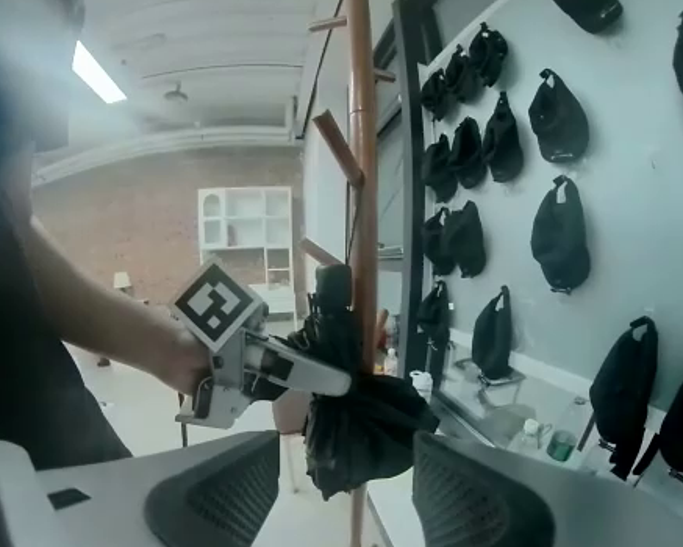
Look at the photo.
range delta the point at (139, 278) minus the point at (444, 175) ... 1.52 meters.
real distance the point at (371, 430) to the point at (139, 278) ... 3.30 meters.
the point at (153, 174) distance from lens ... 2.43 meters.
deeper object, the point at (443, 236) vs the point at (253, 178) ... The point at (253, 178).
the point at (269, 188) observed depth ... 2.62 meters.
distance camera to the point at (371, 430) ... 0.21 meters.
